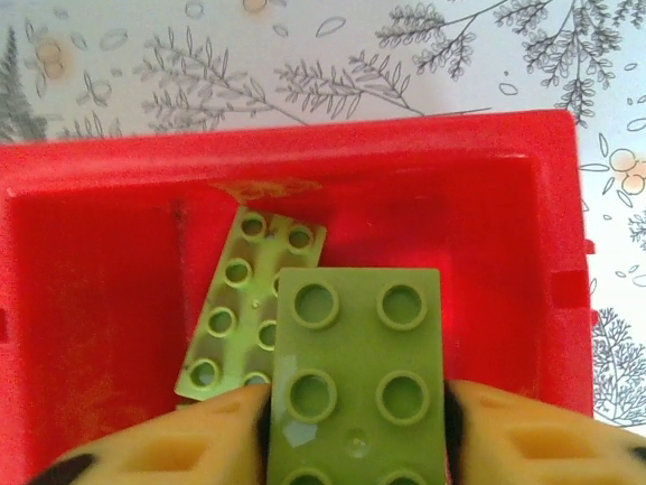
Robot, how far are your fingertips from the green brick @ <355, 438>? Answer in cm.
Approx. 1.6 cm
